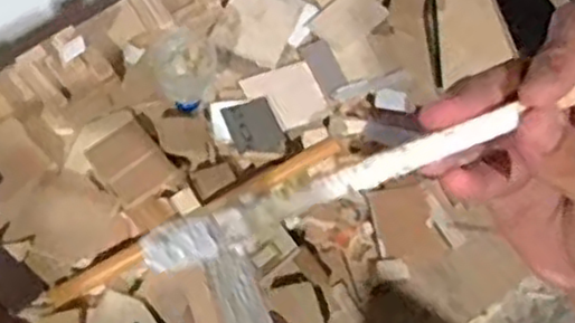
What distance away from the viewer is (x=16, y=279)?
74.3cm

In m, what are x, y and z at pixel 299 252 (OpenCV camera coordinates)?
(0.011, 0.090, 0.784)

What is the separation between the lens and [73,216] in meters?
0.78

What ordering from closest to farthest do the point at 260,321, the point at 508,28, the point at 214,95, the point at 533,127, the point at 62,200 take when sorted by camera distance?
the point at 260,321 < the point at 533,127 < the point at 62,200 < the point at 214,95 < the point at 508,28

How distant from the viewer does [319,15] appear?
931mm

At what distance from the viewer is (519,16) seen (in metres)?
1.00

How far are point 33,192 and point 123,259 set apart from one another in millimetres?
118

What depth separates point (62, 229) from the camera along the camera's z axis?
0.77 metres

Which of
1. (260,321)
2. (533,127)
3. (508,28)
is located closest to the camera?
(260,321)

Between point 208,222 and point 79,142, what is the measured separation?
2.058 feet

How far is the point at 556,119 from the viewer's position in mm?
288

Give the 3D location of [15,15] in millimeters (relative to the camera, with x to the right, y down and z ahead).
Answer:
(-519, -280, 1455)

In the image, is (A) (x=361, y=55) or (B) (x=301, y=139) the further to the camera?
(A) (x=361, y=55)

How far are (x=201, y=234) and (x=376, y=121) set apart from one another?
62.7cm

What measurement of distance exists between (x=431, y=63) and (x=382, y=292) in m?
0.29

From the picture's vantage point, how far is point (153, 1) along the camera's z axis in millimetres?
874

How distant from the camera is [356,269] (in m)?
0.80

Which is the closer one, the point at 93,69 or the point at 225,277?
the point at 225,277

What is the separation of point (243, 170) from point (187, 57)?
13.4cm

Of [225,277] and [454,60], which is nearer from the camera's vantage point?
[225,277]

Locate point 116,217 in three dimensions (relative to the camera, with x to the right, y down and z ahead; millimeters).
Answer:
(-171, 56, 779)

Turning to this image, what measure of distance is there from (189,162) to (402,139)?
22.9 centimetres

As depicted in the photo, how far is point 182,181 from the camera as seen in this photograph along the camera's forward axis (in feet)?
2.65
